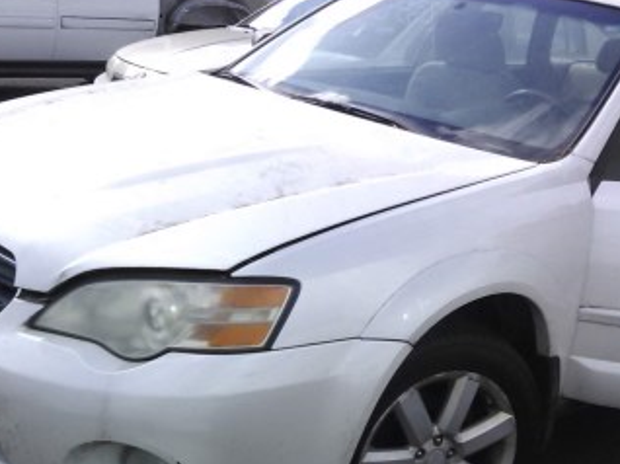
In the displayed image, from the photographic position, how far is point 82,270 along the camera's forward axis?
243cm

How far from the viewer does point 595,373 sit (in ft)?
10.6

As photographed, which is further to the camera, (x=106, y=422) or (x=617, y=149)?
(x=617, y=149)

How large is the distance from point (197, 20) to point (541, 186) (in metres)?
7.38

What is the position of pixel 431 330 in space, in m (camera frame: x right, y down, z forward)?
(0.31, 0.25, 2.72)

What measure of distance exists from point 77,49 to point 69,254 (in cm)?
721

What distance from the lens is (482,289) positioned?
2740 millimetres

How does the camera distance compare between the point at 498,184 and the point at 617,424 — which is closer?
the point at 498,184

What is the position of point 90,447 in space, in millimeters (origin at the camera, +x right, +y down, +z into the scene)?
(-490, 482, 2395)

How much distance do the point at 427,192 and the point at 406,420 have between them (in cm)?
59

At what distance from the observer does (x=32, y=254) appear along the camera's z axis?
2500 mm

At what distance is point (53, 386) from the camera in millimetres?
2358

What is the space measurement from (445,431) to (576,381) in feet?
2.02

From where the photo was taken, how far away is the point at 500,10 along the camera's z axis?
12.3ft

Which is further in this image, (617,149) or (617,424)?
(617,424)

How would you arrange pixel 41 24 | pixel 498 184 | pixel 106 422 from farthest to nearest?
1. pixel 41 24
2. pixel 498 184
3. pixel 106 422

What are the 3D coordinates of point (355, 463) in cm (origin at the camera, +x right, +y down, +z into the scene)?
(11, 56, 260)

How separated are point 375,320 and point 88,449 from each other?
713mm

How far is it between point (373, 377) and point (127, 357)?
57 cm

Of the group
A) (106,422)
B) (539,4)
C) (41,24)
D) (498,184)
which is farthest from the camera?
(41,24)

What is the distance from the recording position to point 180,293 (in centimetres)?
240

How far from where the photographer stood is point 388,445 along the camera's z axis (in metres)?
2.75

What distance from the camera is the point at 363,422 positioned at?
2520mm
